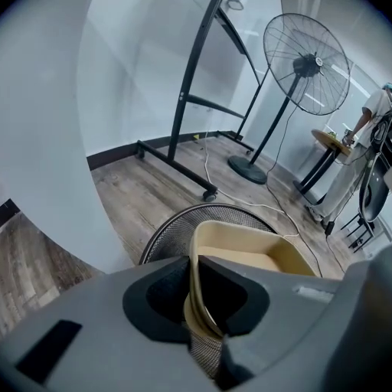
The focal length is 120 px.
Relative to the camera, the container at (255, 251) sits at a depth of 16.9 centimetres.
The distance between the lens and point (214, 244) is 15.3 centimetres.
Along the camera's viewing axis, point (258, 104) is 152.9 centimetres out.
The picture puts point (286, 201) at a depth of 86.9 centimetres.
